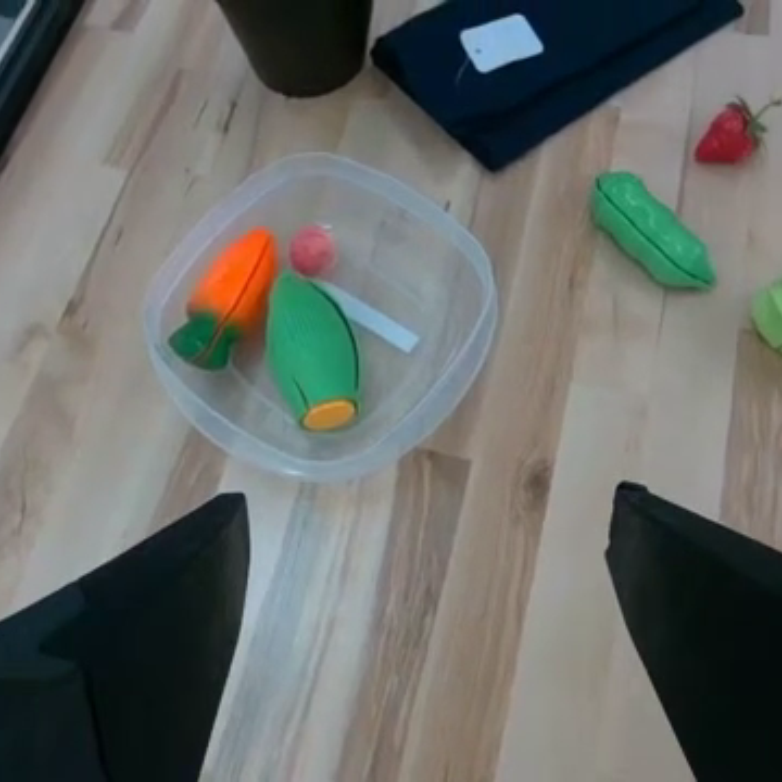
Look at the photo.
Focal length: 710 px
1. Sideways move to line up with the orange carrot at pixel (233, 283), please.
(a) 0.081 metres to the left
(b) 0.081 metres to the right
a
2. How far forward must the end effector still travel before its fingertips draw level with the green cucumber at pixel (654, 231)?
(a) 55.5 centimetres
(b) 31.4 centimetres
b
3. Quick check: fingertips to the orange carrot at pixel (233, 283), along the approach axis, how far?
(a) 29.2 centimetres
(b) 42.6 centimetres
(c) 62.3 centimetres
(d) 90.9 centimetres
a
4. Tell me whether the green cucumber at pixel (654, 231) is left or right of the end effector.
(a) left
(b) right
b
